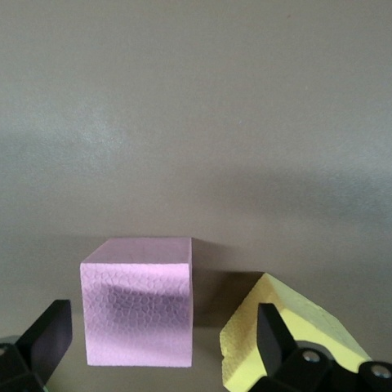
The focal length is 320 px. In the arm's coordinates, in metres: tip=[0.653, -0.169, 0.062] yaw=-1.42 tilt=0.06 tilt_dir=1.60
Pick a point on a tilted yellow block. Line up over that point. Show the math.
Tilted yellow block: at (316, 321)
Going straight down, the gripper lands at: (167, 311)
Offset right in the picture ~ 0.086 m
Offset up in the picture ~ -0.012 m
Picture right, in the arm's axes = (cos(yaw), sin(yaw)) = (cos(-1.42), sin(-1.42)) = (0.150, -0.989)
Picture up, in the arm's axes = (-sin(yaw), cos(yaw)) = (0.989, 0.150)
Move = offset right * picture right + offset up * picture up = 0.086 * (0.150, -0.989) + (-0.012) * (0.989, 0.150) = (0.001, -0.087) m
Target = tip + move = (0.653, -0.169) + (0.001, -0.087) = (0.654, -0.256) m
Distance to move = sqrt(0.001**2 + (-0.087)**2) = 0.087 m
Already lined up (within 0.02 m)? 0.087 >= 0.02, so no
